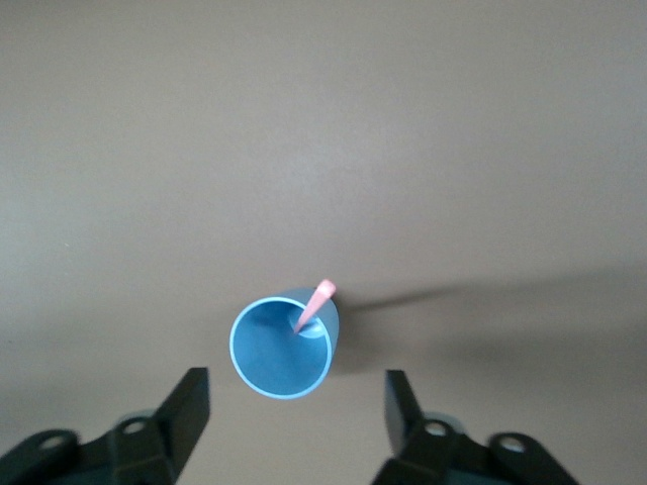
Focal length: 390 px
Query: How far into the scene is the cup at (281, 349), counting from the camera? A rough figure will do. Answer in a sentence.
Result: The cup at (281, 349) has a depth from the camera of 36 centimeters.
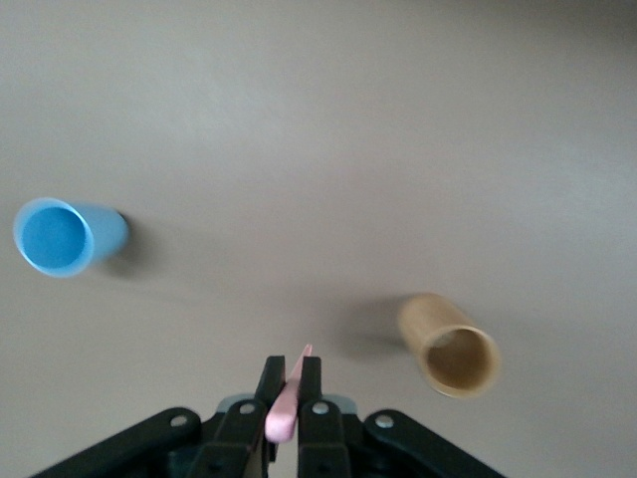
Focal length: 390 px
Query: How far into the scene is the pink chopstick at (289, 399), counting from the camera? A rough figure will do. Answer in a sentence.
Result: The pink chopstick at (289, 399) has a depth from the camera of 12 centimeters.
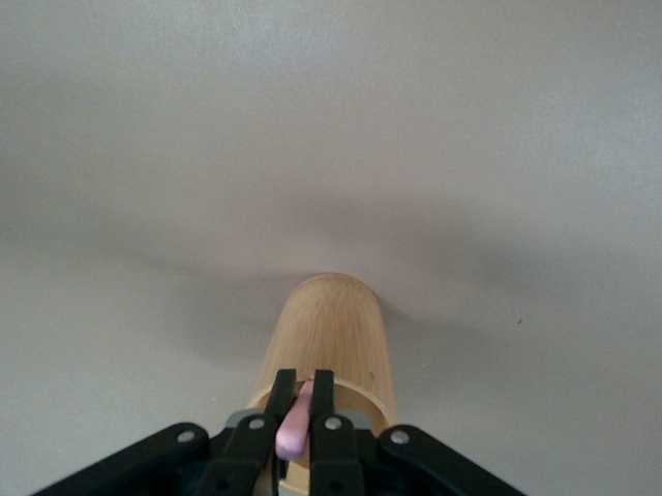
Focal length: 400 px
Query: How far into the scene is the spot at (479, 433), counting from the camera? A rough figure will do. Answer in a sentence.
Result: The spot at (479, 433) has a depth from the camera of 36 centimeters.
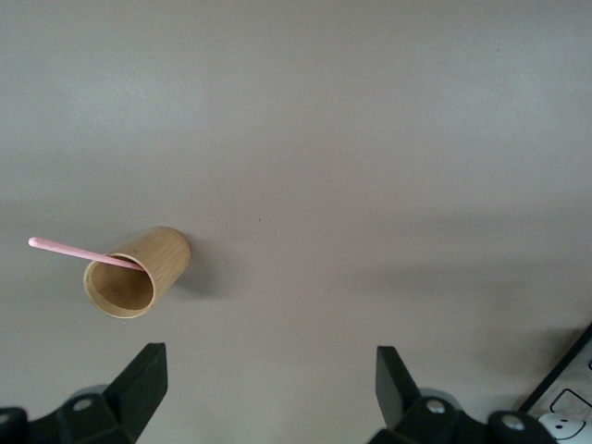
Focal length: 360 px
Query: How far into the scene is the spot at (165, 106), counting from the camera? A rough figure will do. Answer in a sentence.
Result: The spot at (165, 106) has a depth from the camera of 47 centimeters.
